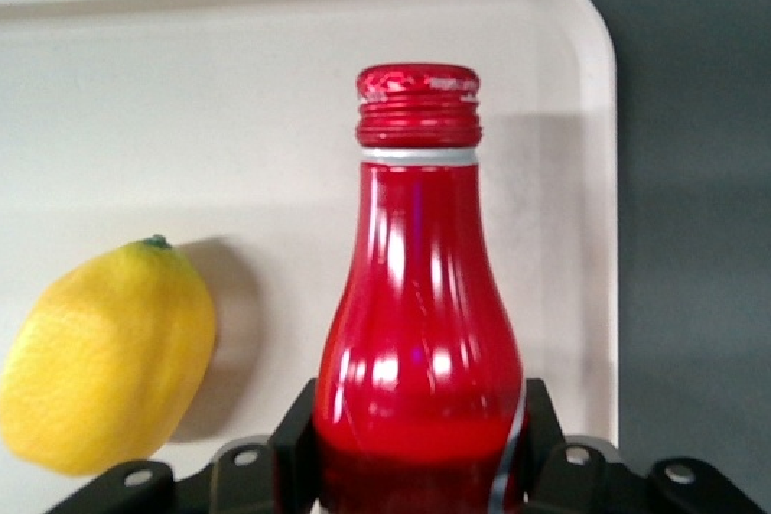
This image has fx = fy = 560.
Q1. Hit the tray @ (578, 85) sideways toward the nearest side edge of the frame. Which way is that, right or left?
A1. right

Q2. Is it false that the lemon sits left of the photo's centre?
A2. no

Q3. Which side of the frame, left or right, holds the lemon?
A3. left

